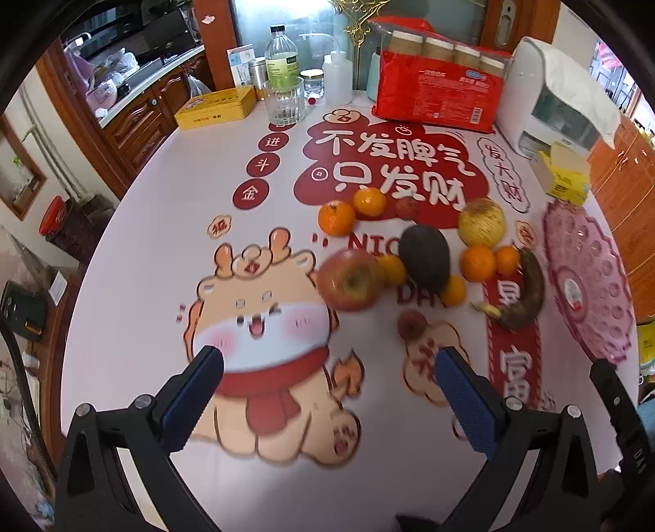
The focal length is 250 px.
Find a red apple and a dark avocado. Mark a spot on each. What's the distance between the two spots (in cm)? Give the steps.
Red apple: at (350, 280), depth ≈ 22.9 cm
Dark avocado: at (425, 258), depth ≈ 24.2 cm
Gap in the image plane ≈ 8.2 cm
Depth gap = 24.2 − 22.9 = 1.3 cm
Distance = √(gap in the image plane² + depth gap²) = √(8.2² + 1.3²) = 8.3 cm
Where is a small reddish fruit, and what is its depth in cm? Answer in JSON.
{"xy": [411, 325], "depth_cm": 23.4}
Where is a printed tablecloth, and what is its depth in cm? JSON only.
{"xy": [163, 254], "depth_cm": 30.8}
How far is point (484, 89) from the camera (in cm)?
32.5
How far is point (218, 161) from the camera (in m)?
0.39
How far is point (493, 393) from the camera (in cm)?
6.9
